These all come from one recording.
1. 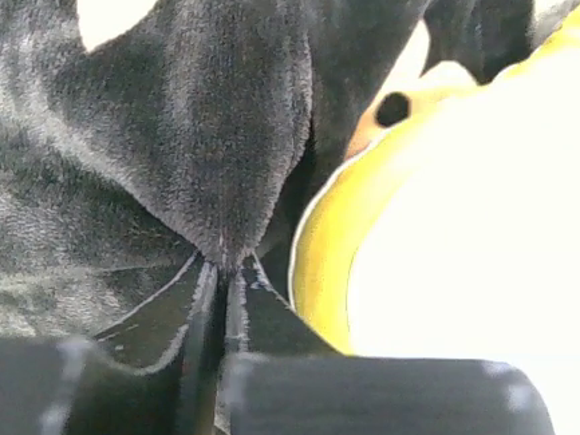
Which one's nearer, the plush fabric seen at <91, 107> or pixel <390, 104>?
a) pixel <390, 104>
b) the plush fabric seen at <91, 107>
b)
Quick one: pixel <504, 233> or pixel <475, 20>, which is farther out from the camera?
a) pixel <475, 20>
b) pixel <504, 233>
a)
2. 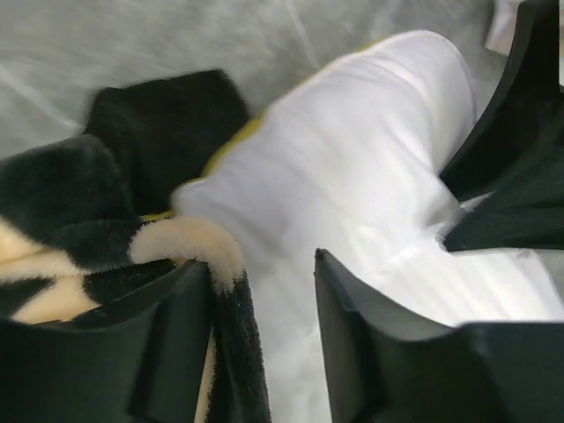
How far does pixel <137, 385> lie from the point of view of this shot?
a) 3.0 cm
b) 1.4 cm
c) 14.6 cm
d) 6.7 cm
d)
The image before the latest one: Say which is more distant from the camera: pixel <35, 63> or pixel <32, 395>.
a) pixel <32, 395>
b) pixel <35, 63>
b)
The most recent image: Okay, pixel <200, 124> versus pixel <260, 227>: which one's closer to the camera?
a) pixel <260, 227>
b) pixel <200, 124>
a)
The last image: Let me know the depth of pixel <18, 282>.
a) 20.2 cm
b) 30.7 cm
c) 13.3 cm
c)
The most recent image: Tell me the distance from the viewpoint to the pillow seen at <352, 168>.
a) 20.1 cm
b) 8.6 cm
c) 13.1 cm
a)
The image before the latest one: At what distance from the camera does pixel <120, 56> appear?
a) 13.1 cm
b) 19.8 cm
b)
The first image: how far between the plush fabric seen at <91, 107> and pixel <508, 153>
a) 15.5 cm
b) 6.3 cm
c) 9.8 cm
a)
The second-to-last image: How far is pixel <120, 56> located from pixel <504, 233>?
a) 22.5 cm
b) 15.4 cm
b)
